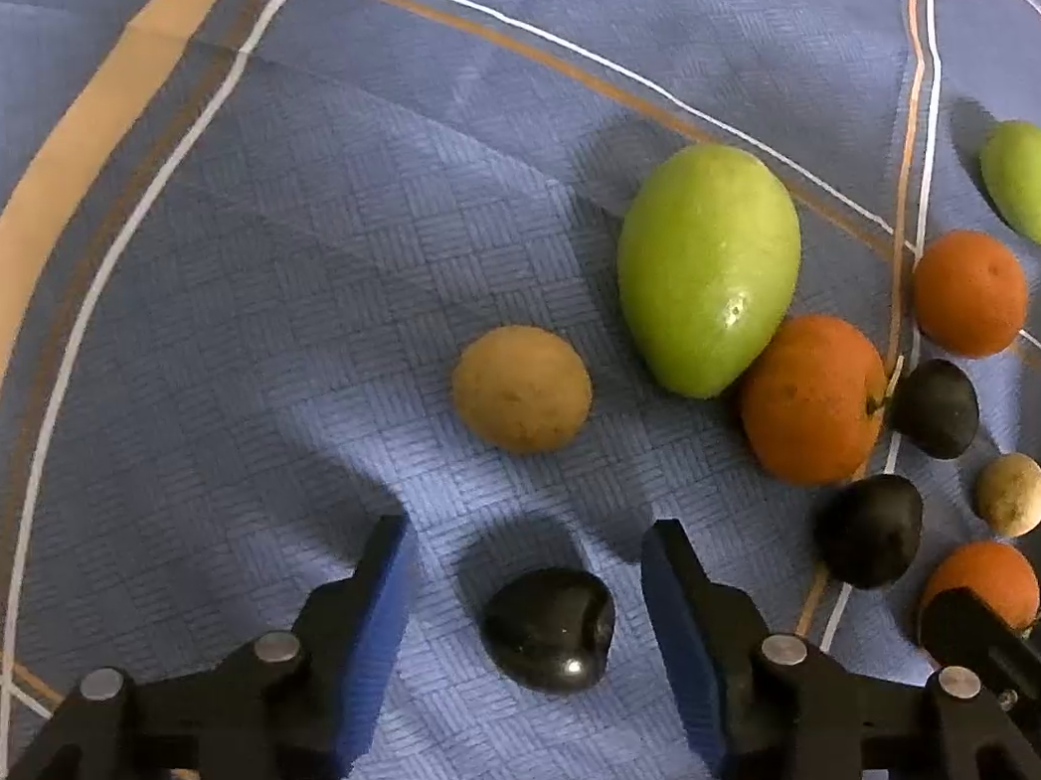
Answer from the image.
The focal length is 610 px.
1. Would the rough tan round fruit at (x=521, y=387) go between two walls 1.3 centimetres apart? True or false?
false
2. Now determine: the round green fruit at (x=1023, y=172) or the large smooth green pear-shaped fruit at (x=709, y=243), which is farther from the camera?
the round green fruit
3. Measure the round green fruit at (x=1023, y=172) to the small black fruit at (x=869, y=526), straight line. Give it in cm. Round it. Write numbers in words.
thirteen centimetres
4. How much distance lies between the rough tan round fruit at (x=521, y=387) and the large smooth green pear-shaped fruit at (x=709, y=243), point to point (cm)? Round it. Write numbers in words.
four centimetres
